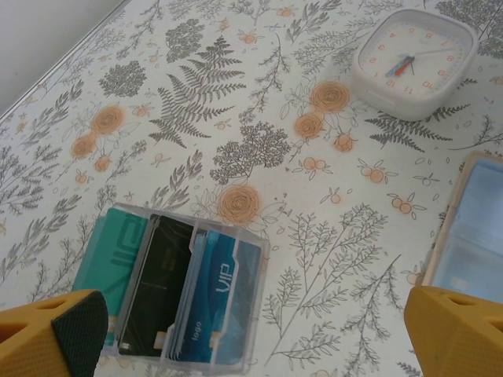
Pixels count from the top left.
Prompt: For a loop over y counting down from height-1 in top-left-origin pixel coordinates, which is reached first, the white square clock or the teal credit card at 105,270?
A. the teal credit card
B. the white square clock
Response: A

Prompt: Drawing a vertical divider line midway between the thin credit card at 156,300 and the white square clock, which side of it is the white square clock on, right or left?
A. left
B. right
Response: B

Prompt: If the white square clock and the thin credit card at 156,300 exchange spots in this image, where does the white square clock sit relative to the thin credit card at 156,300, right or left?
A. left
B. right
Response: A

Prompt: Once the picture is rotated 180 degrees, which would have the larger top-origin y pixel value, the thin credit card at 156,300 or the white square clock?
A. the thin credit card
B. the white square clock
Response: B

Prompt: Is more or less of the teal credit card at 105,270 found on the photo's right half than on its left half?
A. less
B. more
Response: A

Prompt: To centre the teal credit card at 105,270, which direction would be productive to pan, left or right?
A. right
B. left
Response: B

